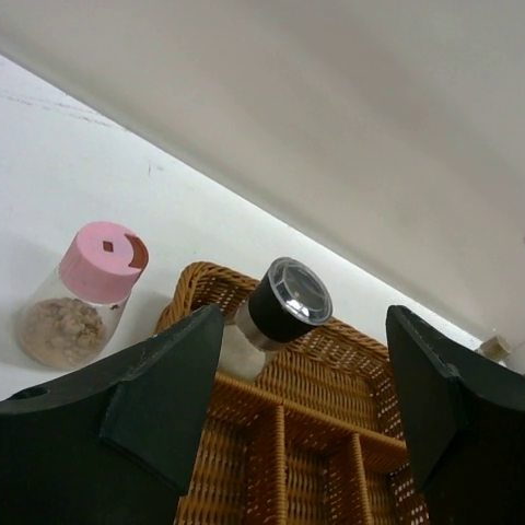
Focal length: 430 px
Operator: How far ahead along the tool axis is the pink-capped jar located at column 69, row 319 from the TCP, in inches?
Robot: Still 2.8 in.
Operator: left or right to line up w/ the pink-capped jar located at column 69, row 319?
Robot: Left!
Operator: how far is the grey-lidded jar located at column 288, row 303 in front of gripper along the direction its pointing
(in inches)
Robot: Something like 3.7 in.
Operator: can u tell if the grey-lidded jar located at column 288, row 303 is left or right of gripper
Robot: Left, I think.
